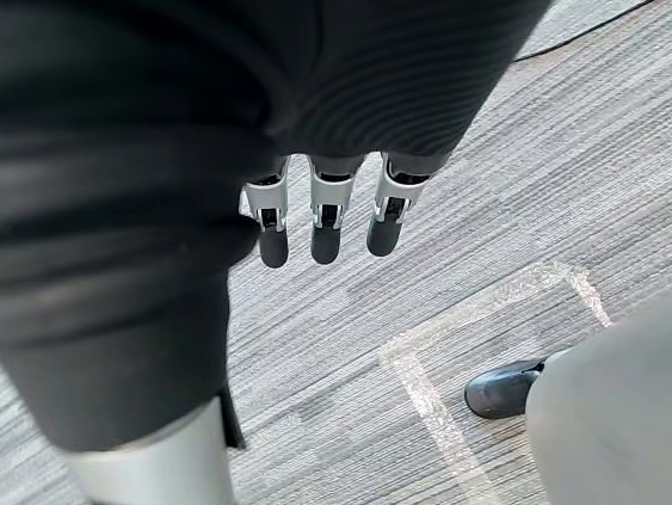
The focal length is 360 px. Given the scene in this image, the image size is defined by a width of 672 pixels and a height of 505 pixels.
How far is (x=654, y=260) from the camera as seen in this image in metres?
0.512

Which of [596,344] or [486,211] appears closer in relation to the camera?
[596,344]

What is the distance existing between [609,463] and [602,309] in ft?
1.494

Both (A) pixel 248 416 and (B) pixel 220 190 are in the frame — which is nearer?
(B) pixel 220 190

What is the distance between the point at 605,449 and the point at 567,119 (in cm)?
57.3

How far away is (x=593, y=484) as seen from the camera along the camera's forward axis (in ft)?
0.468

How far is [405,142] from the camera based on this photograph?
87 mm

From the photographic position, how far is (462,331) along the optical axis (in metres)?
0.558

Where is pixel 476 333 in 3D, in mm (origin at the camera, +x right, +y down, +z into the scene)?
(208, 122, 552)

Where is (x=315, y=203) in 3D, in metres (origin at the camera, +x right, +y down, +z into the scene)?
(-0.009, -0.019, 0.146)

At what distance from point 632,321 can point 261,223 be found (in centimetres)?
15.4

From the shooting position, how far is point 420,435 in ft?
1.781

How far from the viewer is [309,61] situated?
0.056 meters

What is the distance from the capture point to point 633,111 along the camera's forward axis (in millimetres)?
560

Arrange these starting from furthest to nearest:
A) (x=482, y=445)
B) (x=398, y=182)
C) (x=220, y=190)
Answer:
(x=482, y=445)
(x=398, y=182)
(x=220, y=190)

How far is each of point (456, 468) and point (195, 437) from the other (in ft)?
1.885

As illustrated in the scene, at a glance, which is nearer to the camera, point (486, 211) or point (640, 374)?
point (640, 374)

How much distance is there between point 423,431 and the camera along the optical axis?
54.3 cm

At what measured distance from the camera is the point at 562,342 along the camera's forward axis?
20.44 inches

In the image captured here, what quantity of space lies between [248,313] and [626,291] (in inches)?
22.99

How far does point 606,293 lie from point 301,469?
0.530 metres

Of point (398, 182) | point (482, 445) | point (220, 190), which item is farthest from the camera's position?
point (482, 445)

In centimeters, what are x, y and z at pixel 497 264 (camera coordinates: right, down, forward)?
(24.0, 1.9, 56.5)
